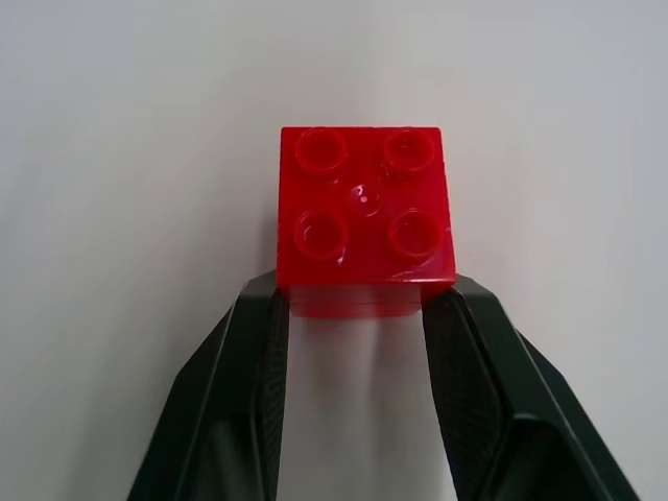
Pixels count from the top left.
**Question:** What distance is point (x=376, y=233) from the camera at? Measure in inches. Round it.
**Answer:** about 3 inches

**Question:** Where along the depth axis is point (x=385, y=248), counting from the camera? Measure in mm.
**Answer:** about 76 millimetres

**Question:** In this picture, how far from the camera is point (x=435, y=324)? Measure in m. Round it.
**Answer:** about 0.09 metres

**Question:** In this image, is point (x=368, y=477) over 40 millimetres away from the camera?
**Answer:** yes

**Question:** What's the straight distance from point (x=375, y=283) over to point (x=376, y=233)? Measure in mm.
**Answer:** about 9 millimetres

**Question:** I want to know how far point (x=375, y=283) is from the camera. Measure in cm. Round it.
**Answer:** about 8 centimetres

